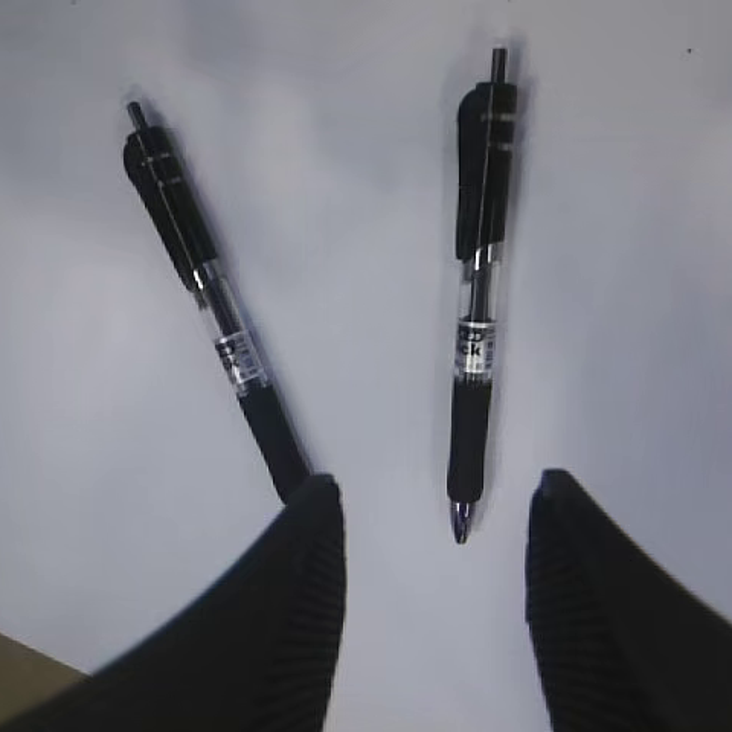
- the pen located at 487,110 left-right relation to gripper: Right.
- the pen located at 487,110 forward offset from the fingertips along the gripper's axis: 11.1 cm.
